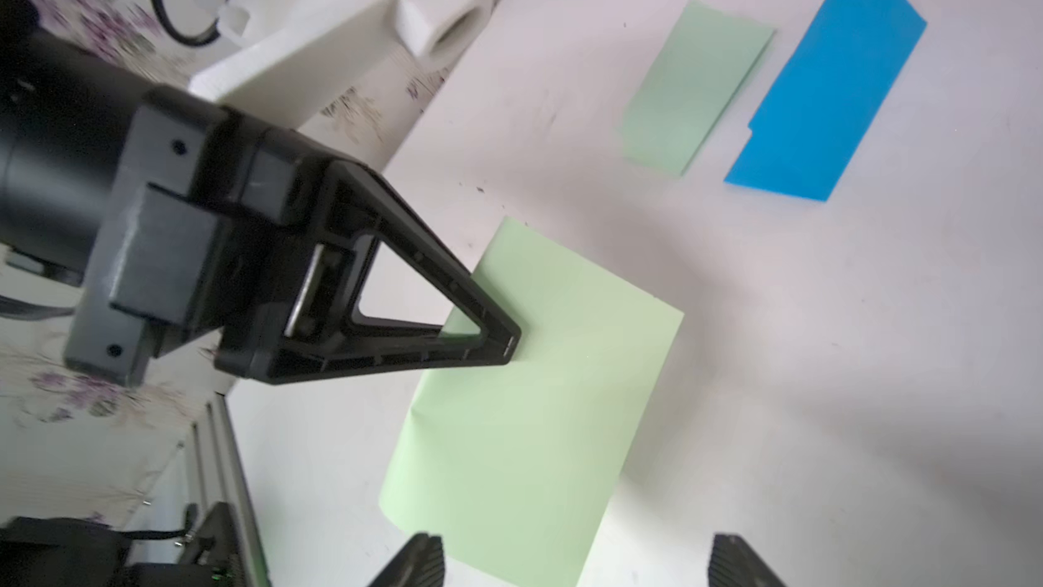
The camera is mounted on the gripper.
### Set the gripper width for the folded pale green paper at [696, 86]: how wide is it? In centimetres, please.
5.9 centimetres.

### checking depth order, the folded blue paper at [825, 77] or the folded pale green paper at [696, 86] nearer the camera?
The folded blue paper.

